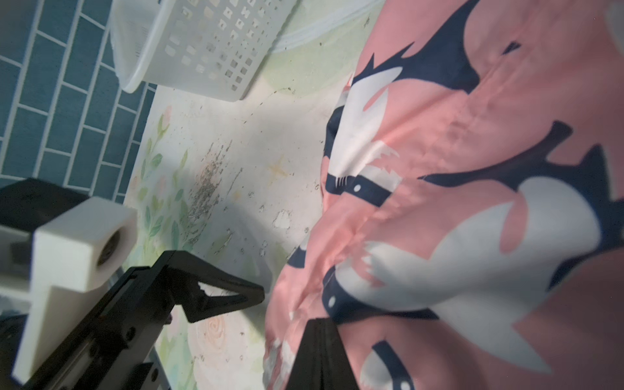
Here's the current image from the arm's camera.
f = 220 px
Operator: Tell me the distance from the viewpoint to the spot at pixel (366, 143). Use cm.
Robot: about 12.9cm
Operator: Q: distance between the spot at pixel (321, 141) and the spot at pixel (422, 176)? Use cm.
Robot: about 10.7cm
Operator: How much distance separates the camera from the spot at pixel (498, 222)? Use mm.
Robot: about 84mm
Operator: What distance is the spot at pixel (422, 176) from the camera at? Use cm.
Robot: about 10.7cm
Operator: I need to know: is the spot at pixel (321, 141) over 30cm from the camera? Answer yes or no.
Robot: no
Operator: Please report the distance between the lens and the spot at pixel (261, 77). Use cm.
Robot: about 26.4cm
